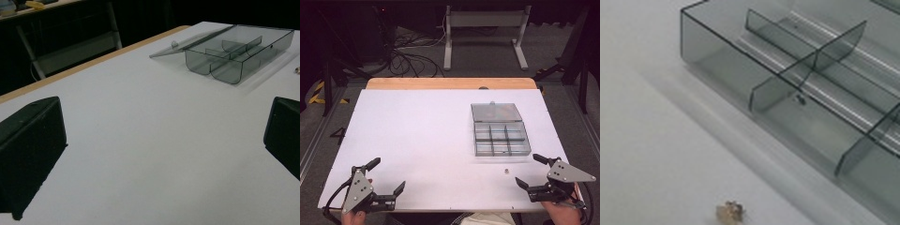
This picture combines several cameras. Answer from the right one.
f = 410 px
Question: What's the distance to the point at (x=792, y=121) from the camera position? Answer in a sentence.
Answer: The camera sees the point at (x=792, y=121) at a depth of 20.8 centimetres.

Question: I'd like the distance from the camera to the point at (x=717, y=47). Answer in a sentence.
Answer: The point at (x=717, y=47) has a depth from the camera of 21.9 centimetres.

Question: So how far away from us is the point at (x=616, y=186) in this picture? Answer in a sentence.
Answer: The point at (x=616, y=186) sits 19.0 centimetres from the camera.

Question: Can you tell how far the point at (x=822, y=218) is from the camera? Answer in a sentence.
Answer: In camera coordinates, the point at (x=822, y=218) has a depth of 19.7 centimetres.

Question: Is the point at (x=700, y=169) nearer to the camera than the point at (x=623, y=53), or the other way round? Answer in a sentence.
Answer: Of the point at (x=623, y=53) and the point at (x=700, y=169), the lower depth value goes to the point at (x=700, y=169).

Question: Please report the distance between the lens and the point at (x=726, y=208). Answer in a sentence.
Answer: From the look of it, the point at (x=726, y=208) is 18.1 centimetres from the camera.

